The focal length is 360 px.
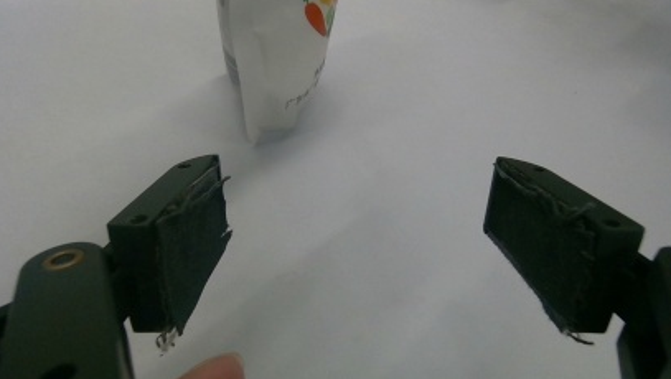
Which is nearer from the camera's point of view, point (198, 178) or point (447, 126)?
point (198, 178)

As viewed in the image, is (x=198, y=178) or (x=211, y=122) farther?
(x=211, y=122)

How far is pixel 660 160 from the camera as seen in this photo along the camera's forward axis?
22.6 cm

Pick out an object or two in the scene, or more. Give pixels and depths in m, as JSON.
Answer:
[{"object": "pouch", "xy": [276, 63], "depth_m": 0.156}]

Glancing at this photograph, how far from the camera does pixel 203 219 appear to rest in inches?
3.50

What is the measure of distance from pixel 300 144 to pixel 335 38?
3.99 inches

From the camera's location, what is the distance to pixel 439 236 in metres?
0.170

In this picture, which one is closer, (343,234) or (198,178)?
(198,178)

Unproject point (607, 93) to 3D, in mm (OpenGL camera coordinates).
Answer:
(199, 71, -260)

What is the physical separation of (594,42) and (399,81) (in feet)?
0.648

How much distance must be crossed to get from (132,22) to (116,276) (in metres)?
0.216

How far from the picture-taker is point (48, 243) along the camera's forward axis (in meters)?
0.140

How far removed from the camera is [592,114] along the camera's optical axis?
24.3 centimetres

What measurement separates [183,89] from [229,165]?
0.060 m

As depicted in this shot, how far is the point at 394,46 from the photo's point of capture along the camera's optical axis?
25.2 centimetres

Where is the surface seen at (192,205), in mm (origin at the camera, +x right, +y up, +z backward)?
(-33, -4, -82)

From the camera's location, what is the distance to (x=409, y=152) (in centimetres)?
19.7

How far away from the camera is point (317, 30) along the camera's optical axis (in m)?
0.157
